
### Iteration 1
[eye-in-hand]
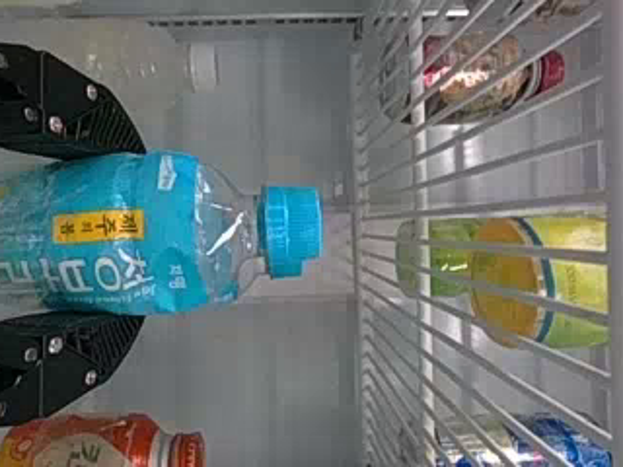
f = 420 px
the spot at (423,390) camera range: 27.4 cm
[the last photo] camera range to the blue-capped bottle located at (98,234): 14.2 cm

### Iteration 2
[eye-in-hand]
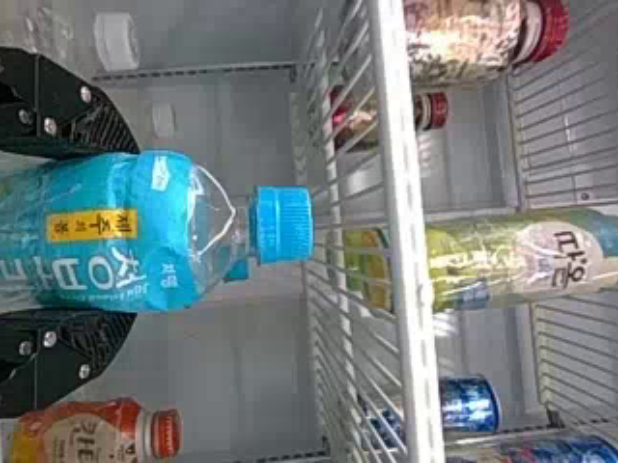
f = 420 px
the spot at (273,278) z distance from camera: 51.0 cm

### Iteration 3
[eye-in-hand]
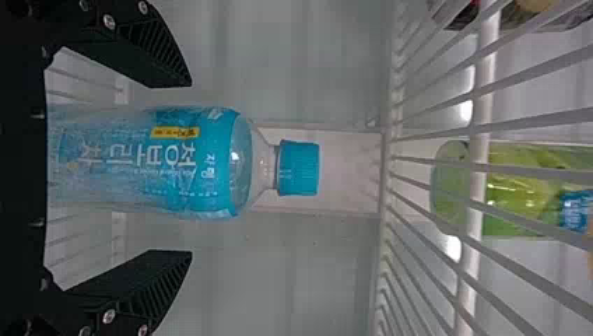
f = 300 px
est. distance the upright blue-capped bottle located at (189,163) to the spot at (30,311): 7.9 cm
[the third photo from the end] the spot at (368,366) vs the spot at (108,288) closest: the spot at (108,288)
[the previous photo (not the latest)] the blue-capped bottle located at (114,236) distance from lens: 14.2 cm
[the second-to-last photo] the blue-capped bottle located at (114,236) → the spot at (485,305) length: 21.1 cm
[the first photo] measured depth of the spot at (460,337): 47.0 cm
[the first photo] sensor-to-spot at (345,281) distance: 43.7 cm
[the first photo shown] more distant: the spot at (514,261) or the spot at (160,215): the spot at (514,261)
